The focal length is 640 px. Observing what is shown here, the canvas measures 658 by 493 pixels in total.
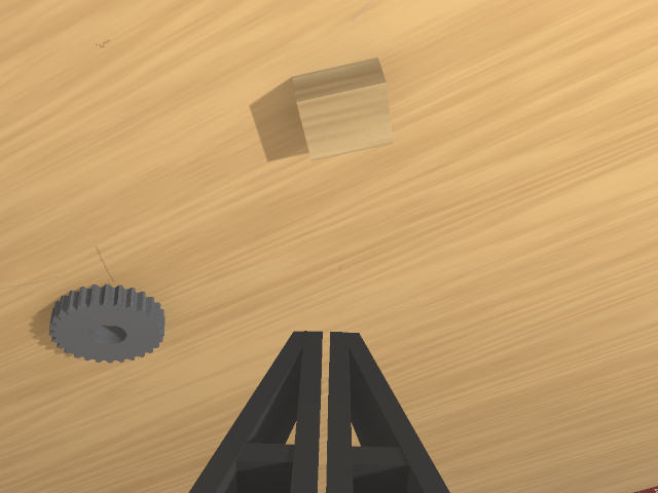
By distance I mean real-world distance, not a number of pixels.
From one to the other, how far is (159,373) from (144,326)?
52 mm

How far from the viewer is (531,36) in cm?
17.7

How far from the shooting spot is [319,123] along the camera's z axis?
17.5 cm

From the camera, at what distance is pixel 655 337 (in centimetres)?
32.4

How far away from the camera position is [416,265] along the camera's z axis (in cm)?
25.0

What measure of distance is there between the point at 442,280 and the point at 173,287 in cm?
10.7

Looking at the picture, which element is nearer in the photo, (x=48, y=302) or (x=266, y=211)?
(x=266, y=211)

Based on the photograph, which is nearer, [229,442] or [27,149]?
[229,442]

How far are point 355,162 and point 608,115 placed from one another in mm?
82

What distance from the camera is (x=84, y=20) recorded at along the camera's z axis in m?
0.156

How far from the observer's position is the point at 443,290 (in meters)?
0.266

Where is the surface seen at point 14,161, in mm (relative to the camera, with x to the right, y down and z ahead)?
(-91, -25, 186)

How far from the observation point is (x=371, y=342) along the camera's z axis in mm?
290

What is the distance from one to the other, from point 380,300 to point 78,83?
0.478 ft

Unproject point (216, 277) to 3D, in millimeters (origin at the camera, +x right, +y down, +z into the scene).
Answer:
(-42, 12, 239)

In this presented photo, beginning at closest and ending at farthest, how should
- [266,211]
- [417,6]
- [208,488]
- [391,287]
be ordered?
[208,488] < [417,6] < [266,211] < [391,287]

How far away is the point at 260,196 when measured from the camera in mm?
210
